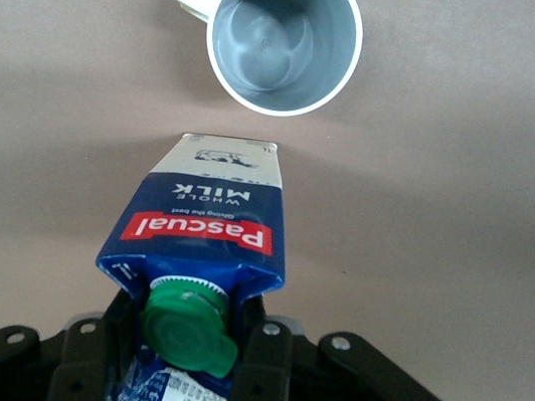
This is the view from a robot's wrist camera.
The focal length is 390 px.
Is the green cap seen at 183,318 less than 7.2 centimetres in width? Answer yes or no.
yes

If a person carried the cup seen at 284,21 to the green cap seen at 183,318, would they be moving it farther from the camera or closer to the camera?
closer

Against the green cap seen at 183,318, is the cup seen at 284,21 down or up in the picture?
up

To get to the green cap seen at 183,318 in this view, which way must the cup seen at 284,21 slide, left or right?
left

